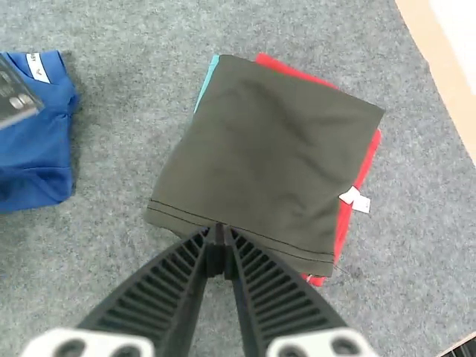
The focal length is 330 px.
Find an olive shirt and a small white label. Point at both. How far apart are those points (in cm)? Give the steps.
Olive shirt: at (276, 157), depth ≈ 28.7 cm
Small white label: at (353, 199), depth ≈ 29.1 cm
Gap across the image ≈ 7.7 cm
Depth gap = 29.1 − 28.7 = 0.4 cm
Total distance = √(gap across the image² + depth gap²) = √(7.7² + 0.4²) = 7.7 cm
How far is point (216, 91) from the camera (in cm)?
30.9
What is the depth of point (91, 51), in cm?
33.7
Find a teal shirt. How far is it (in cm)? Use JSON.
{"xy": [207, 82], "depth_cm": 31.9}
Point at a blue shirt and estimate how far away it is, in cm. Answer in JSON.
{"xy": [34, 149], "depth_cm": 28.9}
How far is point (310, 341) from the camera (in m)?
0.072
